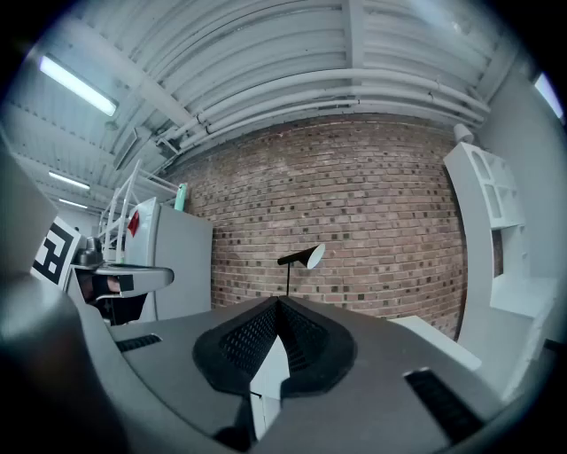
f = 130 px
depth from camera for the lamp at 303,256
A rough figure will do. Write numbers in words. Seventy centimetres
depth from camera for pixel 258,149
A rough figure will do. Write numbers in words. One hundred eighteen centimetres
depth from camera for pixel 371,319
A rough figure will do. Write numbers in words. Six centimetres
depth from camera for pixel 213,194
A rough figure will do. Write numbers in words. One hundred twenty-three centimetres
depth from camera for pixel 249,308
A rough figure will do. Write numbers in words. Nine centimetres
